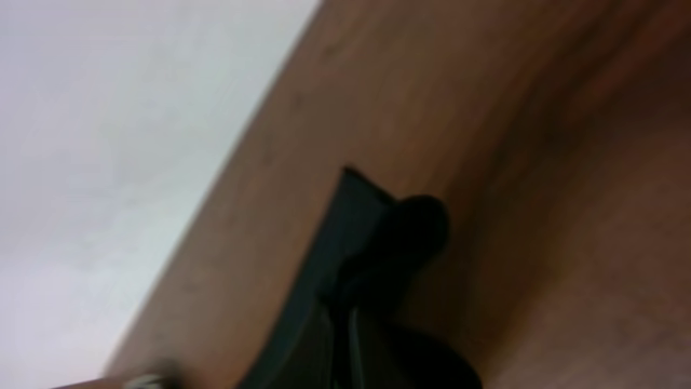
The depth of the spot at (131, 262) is 72 cm.
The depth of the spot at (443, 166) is 30 cm.
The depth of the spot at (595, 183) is 22 cm.
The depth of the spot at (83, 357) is 94 cm.
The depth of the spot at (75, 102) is 44 cm.
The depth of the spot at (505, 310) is 25 cm.
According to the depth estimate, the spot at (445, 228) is 29 cm from the camera.
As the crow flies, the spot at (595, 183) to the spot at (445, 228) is 11 cm.
